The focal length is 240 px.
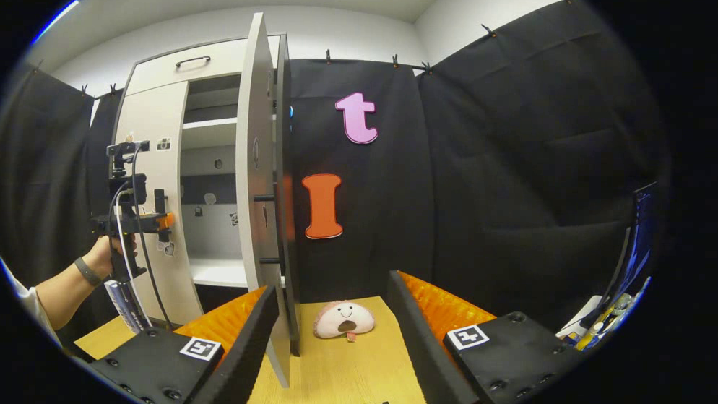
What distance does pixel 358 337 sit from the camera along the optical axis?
88.2 cm

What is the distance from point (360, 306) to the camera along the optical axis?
93.7 cm

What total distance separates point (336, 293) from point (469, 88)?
1.520 metres

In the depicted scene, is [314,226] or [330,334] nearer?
[330,334]

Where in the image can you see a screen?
(640,239)

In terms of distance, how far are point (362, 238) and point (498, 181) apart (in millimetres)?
800

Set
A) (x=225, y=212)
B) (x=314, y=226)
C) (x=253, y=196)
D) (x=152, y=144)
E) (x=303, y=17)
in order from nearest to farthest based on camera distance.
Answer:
(x=253, y=196) < (x=152, y=144) < (x=225, y=212) < (x=314, y=226) < (x=303, y=17)

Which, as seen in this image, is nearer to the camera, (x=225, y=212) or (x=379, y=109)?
(x=225, y=212)

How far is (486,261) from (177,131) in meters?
1.439

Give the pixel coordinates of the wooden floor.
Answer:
(338, 369)

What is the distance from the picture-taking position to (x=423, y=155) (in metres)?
1.350

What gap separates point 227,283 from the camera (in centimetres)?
57.2

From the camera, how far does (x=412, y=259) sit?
4.394 feet

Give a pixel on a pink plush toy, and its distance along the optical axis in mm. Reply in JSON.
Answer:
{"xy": [344, 319], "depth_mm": 885}

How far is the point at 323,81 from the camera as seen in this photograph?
1168mm

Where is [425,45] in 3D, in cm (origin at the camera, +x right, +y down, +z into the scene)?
(78.9, -183.6, 186.8)

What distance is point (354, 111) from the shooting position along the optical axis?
48.06 inches

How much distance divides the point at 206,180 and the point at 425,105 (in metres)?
1.375

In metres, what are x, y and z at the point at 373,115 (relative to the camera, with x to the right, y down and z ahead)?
(0.094, -0.558, 1.254)

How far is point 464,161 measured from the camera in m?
1.222
